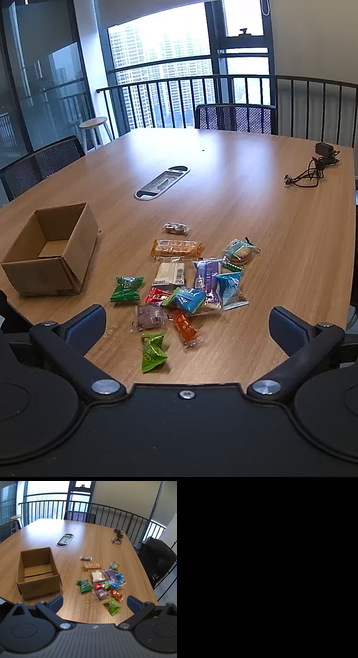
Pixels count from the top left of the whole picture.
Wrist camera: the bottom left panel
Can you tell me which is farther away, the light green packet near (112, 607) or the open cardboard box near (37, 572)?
the open cardboard box
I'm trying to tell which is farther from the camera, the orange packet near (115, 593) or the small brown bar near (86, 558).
the small brown bar
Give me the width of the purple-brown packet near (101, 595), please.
54mm
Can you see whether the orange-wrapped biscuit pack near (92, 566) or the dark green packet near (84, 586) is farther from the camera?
the orange-wrapped biscuit pack
